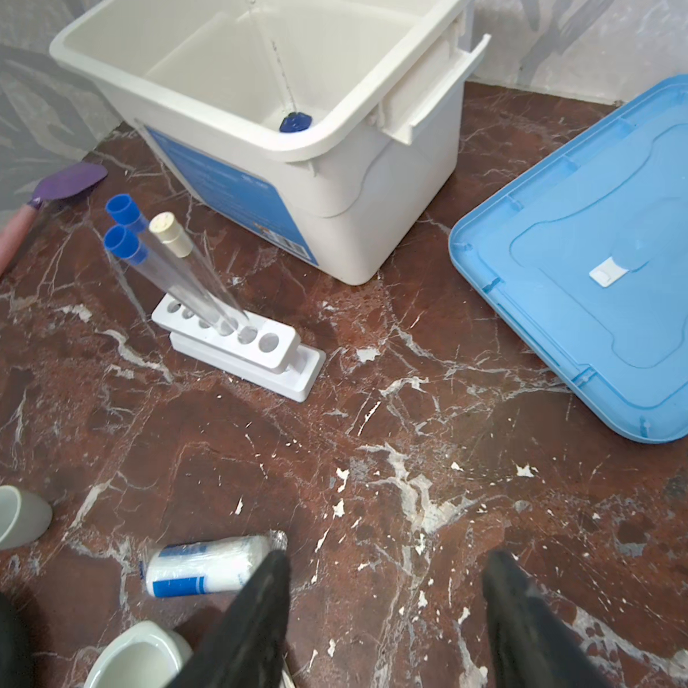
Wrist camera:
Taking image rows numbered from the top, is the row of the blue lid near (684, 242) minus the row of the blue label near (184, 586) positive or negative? negative
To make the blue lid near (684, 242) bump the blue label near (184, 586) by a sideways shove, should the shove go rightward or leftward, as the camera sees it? leftward
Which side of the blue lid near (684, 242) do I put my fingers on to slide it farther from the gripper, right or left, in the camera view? left
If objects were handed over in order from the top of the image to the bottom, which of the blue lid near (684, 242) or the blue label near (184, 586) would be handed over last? the blue label
